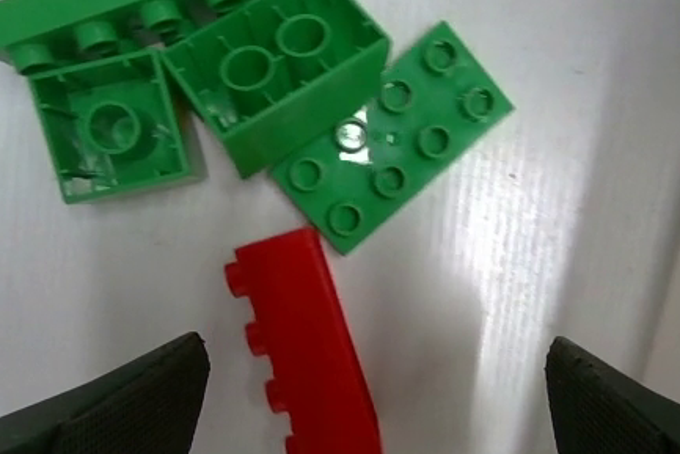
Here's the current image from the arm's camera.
Pushing the green lego seen at (347, 179) away from the green brick seen at (110, 10): left or right, camera view?
[a] left
[b] right

[b] right

In a photo editor, should I drag the green lego seen at (347, 179) right or left to bring it horizontally closer to the green brick seen at (110, 10)?
[a] left
[b] right

[a] left

